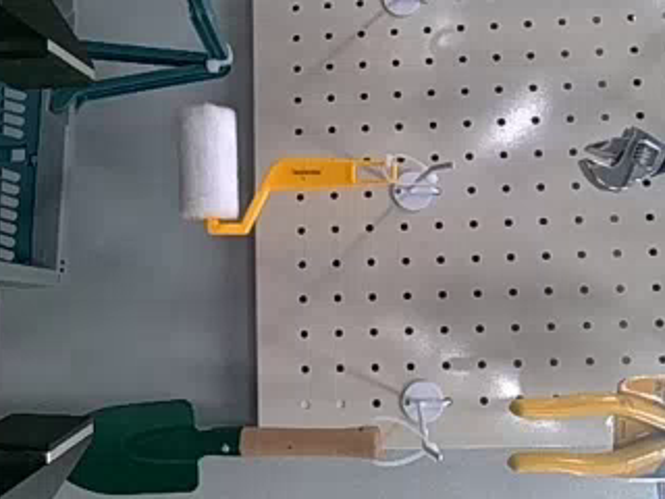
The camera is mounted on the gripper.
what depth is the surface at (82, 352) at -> Close to 402mm.
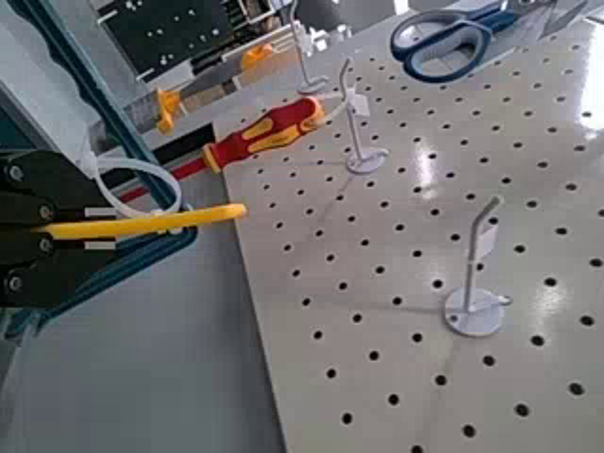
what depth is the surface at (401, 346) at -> Close to 255mm.
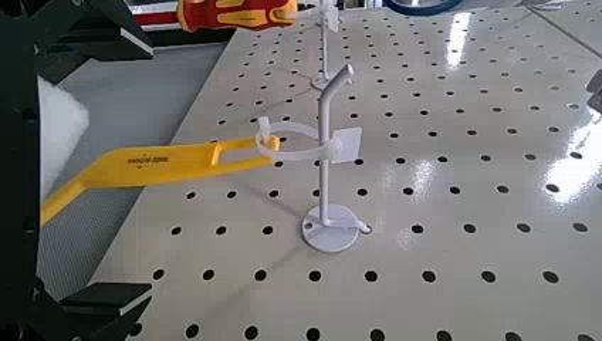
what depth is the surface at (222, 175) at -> Close to 222mm.
